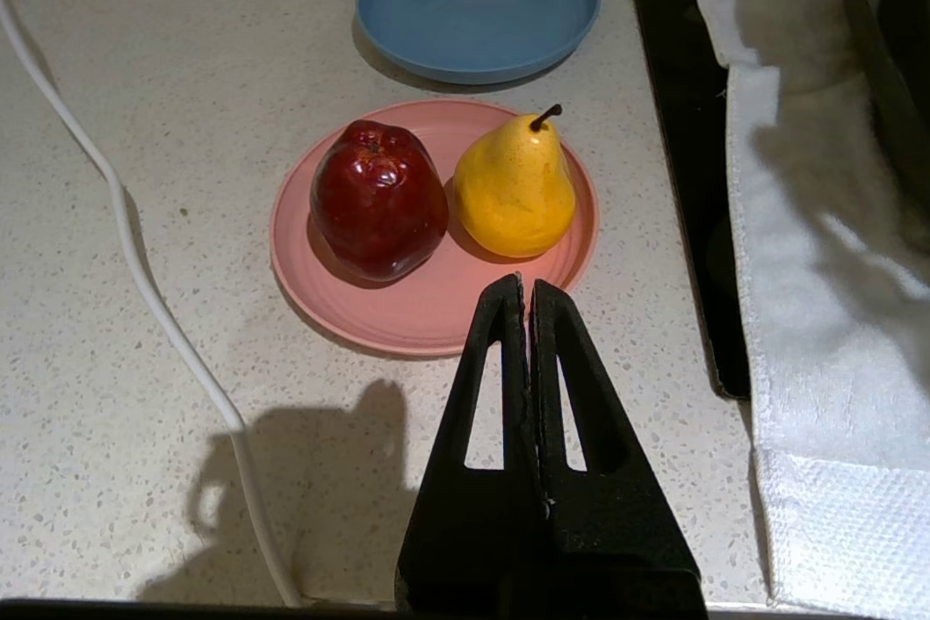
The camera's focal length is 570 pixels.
Q: How wide is the red apple where the fingers would close on it (metres)? A rough figure will do. Leave out the unit.
A: 0.07
Q: For a two-finger grasp, how wide is the yellow pear (metres)? A rough figure will do. Leave out the unit.
A: 0.06
Q: the pink plate or the red apple nearer to camera
A: red apple
